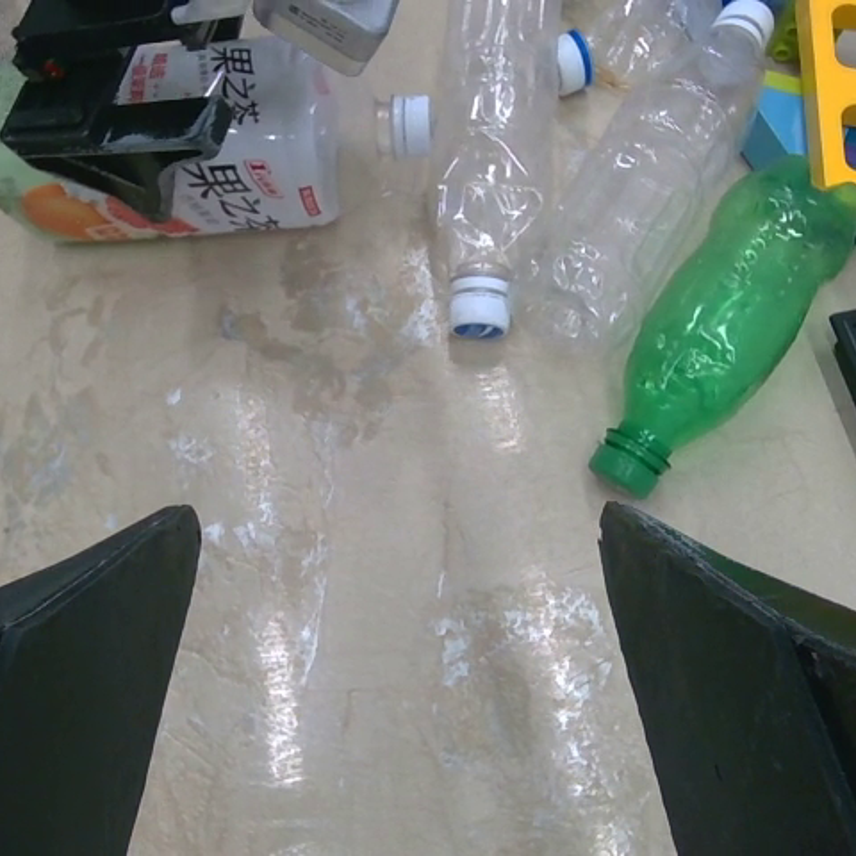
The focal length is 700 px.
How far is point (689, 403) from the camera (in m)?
0.294
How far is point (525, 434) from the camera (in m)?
0.340
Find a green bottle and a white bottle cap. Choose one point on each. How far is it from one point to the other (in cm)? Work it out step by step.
Green bottle: pixel (719, 329), depth ≈ 29.1 cm
White bottle cap: pixel (576, 70), depth ≈ 38.0 cm
Difference in the image plane ≈ 16.0 cm
Depth difference = 38.0 - 29.1 = 8.9 cm
Total distance = √(difference in the image plane² + depth difference²) = √(16.0² + 8.9²) = 18.3 cm
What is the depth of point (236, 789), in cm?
30.0
